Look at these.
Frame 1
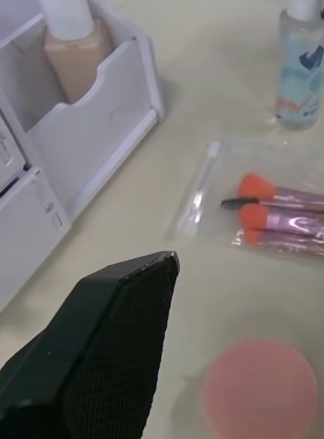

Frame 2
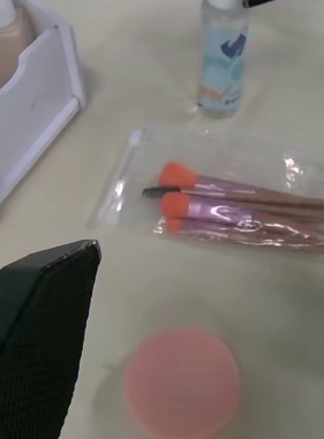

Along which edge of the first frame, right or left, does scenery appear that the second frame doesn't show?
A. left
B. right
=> A
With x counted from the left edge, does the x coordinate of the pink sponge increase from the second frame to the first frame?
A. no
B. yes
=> B
